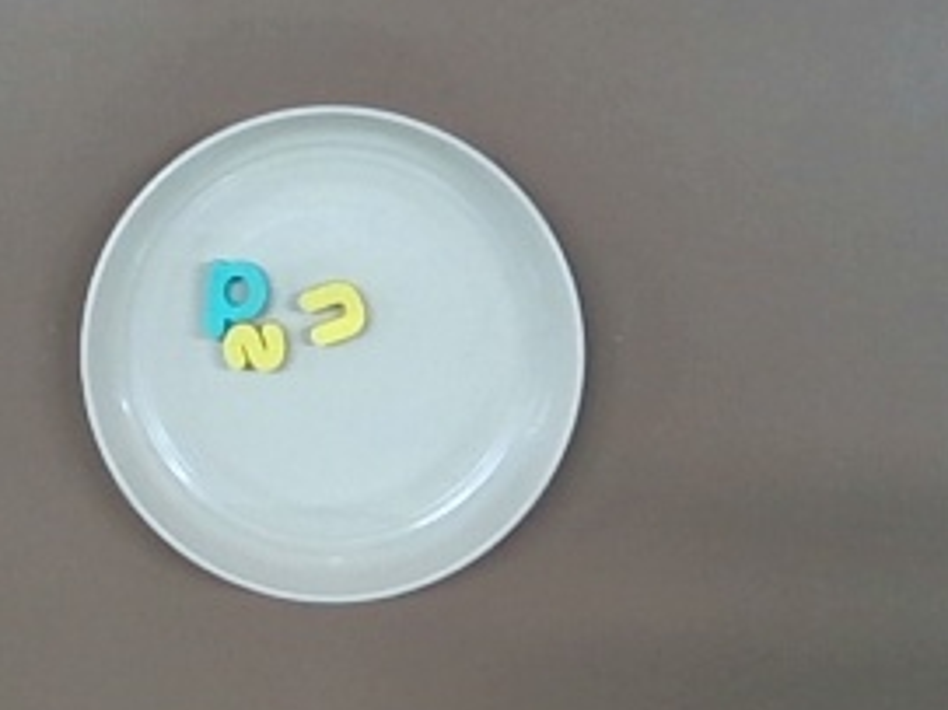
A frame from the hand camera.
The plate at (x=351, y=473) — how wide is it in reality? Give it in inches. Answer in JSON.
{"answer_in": 7.8}
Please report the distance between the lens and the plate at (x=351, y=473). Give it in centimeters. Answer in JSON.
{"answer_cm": 56.1}
